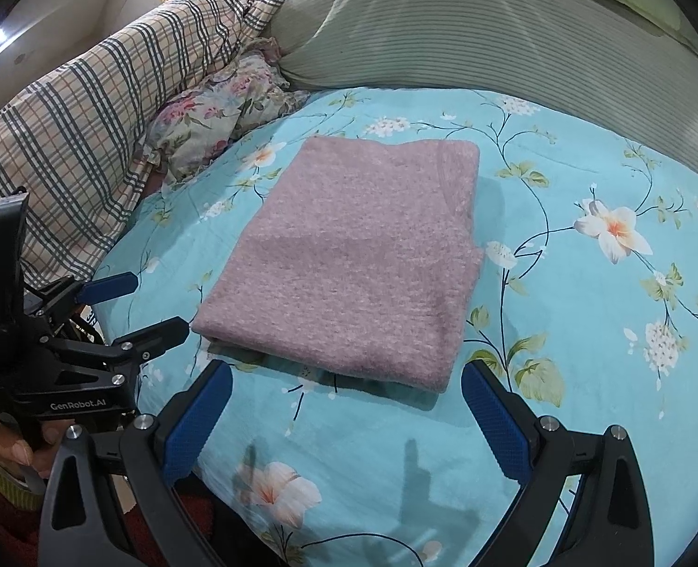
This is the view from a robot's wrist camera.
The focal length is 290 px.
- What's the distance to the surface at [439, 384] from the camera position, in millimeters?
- 160 millimeters
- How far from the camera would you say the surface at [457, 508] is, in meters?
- 0.129 meters
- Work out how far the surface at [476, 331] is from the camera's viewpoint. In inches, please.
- 8.2 inches
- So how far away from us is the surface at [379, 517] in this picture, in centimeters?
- 13.7 centimeters
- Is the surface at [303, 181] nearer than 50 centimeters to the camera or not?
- Yep
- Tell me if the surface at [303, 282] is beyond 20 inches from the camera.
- Nope
